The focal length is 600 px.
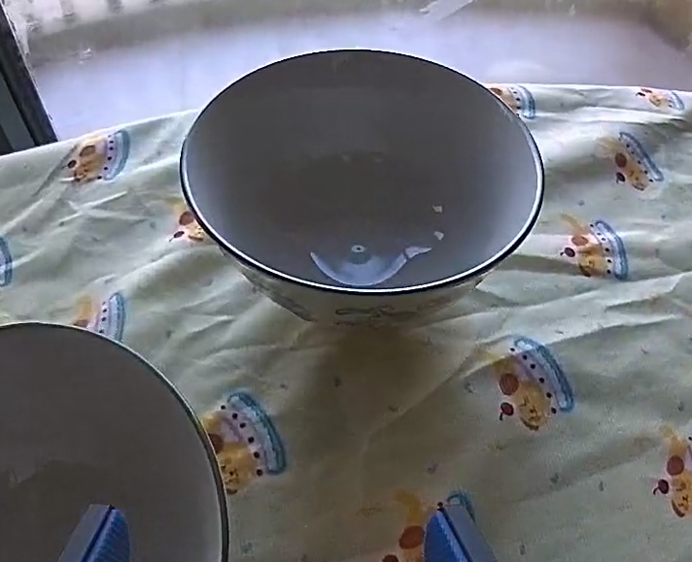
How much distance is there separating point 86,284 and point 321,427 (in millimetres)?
127

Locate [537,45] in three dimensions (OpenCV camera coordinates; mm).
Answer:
(192, -237, 542)

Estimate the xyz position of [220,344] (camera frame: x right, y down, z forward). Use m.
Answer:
(-0.050, 0.025, 0.236)

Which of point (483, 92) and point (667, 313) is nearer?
point (483, 92)

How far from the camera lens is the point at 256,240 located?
0.220 m

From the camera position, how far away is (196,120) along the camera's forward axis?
21.5cm

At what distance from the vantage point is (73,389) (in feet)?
0.521

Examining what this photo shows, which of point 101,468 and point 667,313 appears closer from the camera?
point 101,468

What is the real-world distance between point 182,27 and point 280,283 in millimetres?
401

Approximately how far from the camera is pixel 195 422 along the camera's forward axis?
14.3cm

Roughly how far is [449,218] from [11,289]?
0.656 feet

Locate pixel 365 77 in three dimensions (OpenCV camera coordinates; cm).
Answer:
(1.0, -8.7, 24.4)

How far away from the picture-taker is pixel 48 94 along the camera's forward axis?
49.9cm

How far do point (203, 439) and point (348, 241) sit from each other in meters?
0.116

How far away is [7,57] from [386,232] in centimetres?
40.0

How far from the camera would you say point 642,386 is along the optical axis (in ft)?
0.756

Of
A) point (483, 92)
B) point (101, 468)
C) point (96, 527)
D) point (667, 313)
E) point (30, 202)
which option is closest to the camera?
point (96, 527)

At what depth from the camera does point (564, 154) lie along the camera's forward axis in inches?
12.16

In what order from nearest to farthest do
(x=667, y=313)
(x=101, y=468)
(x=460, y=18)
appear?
(x=101, y=468) → (x=667, y=313) → (x=460, y=18)

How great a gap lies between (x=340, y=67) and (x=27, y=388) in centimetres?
17.5

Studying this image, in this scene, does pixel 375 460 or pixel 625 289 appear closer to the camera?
pixel 375 460

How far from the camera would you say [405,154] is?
243 mm

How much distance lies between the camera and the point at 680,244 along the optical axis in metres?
0.278
